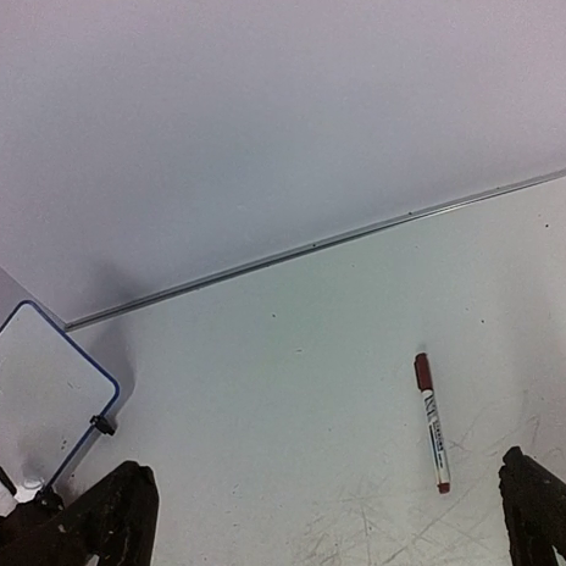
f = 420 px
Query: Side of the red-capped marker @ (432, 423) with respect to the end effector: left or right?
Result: Right.
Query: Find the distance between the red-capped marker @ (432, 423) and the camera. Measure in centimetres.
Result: 36.1 cm.
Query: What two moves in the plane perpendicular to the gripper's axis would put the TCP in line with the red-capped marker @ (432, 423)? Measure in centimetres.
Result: Right: 9.8 cm and down: 19.2 cm.
